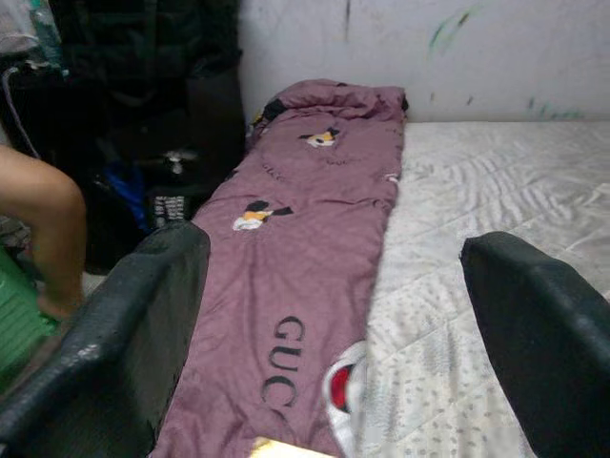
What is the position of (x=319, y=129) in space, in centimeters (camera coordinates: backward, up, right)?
(-117.5, 29.0, 4.4)

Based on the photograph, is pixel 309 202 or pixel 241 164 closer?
pixel 309 202

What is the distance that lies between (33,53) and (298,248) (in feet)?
3.547

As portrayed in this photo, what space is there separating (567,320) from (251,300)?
54.6 centimetres

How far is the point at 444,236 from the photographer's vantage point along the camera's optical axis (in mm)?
714

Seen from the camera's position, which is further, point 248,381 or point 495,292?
point 248,381

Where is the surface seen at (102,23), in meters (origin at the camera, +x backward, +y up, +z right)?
(-0.936, 0.488, -0.489)

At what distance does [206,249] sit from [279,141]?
1070 millimetres

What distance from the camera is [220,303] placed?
0.583 meters

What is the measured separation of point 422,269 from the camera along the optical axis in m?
0.638

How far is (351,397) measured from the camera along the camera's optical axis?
0.443 m

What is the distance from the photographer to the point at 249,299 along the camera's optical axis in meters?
0.587

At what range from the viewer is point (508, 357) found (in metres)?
0.081

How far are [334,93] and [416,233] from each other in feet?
2.228

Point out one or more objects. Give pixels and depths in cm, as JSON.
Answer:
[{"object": "blanket", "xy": [305, 219], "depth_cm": 77.3}]

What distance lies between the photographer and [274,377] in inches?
18.56

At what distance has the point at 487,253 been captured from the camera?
89 millimetres
